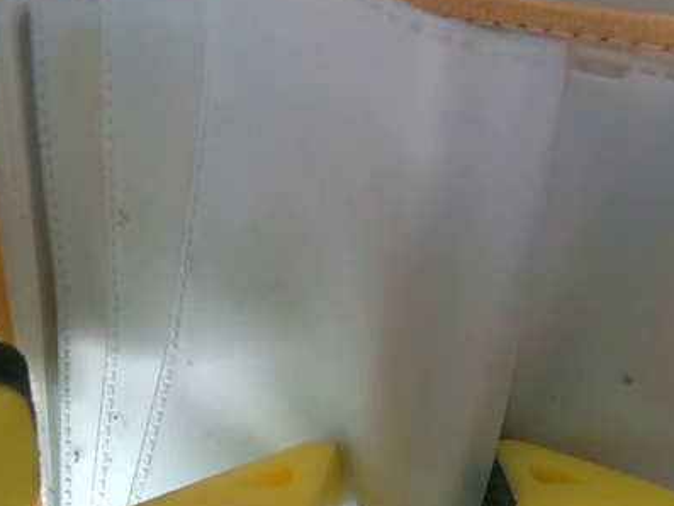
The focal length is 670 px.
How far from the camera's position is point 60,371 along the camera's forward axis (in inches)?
4.10

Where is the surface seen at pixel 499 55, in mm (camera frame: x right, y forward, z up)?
(16, 65, 20)

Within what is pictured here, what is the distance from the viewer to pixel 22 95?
9.0 cm

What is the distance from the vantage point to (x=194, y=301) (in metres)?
0.09

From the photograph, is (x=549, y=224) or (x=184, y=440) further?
(x=184, y=440)

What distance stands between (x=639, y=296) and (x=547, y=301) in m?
0.01

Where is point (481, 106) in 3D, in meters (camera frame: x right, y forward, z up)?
(0.015, 0.065, 0.015)

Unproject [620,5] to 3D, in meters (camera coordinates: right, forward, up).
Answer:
(0.030, 0.067, 0.026)

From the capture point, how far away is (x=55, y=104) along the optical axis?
0.09 meters

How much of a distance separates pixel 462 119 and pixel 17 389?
6.1 cm

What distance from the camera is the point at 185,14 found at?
77 mm

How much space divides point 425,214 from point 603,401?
3.3cm

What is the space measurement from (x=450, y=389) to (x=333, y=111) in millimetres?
34

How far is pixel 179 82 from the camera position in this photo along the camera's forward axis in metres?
0.08

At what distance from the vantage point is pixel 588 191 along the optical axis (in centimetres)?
7.0

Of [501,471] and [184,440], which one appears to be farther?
[184,440]

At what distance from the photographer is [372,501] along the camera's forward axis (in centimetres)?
8.6

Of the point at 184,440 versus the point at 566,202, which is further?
the point at 184,440

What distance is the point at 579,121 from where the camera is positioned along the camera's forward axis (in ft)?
0.22

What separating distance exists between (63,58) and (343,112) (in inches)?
1.54
